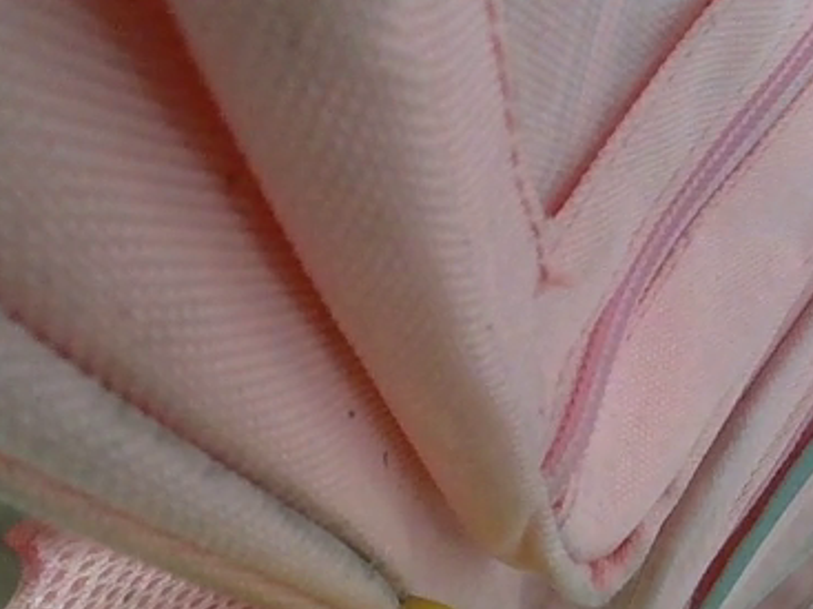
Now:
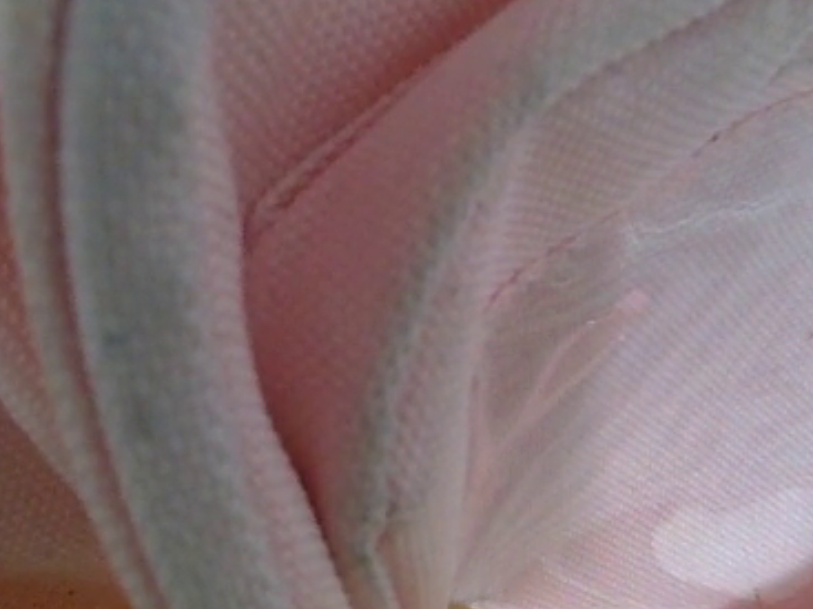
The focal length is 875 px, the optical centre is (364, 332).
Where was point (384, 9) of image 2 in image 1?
out of view
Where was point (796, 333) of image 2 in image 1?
out of view
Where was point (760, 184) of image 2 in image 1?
out of view
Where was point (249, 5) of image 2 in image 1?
out of view
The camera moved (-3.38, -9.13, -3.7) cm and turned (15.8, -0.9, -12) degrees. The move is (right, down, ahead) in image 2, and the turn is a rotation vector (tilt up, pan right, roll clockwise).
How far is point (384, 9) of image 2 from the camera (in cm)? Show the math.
Match in image 1: out of view, so can't triangulate
Estimated depth ≈ 6.7 cm
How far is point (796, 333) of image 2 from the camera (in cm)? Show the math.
Match in image 1: out of view, so can't triangulate
Estimated depth ≈ 10.7 cm
